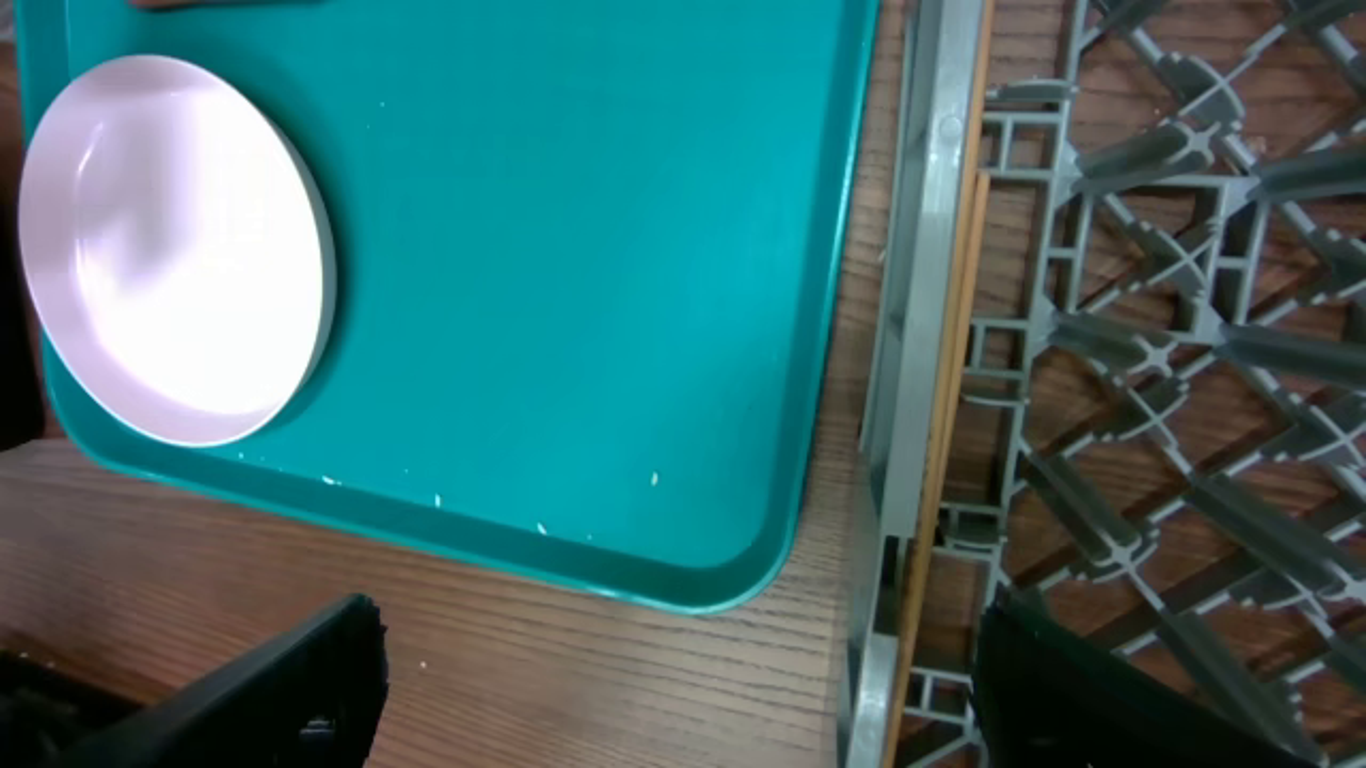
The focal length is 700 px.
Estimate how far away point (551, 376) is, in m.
0.314
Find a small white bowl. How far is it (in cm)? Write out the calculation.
Position in the image: (173, 216)
Edge pixels: (41, 119), (303, 380)
Size in the image = √((303 − 41)² + (380 − 119)²) = 370 px
Physical size ≈ 18.2 cm
Depth = focal length × physical size ÷ size in the image = 700 × 18.2 ÷ 370 = 34.4 cm
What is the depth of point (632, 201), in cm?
29.0
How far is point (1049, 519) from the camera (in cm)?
26.9
